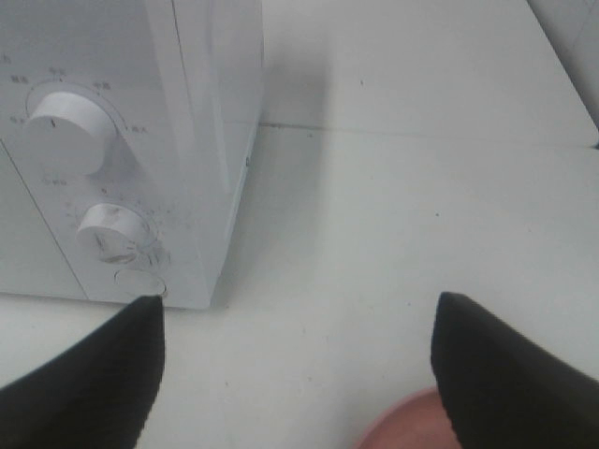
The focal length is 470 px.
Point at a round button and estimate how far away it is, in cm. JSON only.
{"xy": [69, 131], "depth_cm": 21.6}
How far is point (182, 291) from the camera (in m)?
0.335
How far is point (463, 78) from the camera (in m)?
0.614
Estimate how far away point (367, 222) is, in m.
0.438
